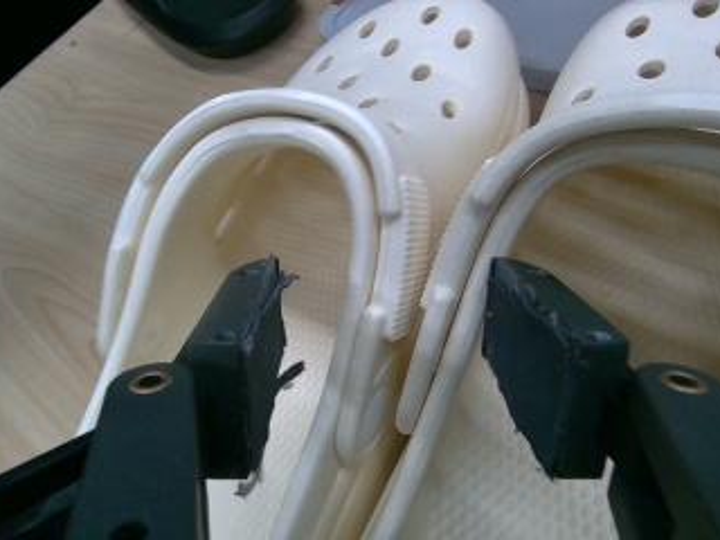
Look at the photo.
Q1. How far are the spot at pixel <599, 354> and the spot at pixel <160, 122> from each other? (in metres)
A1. about 0.298 metres

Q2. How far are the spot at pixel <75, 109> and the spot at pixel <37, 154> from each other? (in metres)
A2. about 0.042 metres

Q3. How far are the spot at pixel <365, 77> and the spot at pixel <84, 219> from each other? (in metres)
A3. about 0.190 metres

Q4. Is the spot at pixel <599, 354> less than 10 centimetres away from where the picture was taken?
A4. yep

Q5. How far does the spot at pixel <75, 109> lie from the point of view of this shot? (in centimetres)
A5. about 33.2 centimetres

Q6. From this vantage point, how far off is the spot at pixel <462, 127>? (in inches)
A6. about 6.0 inches

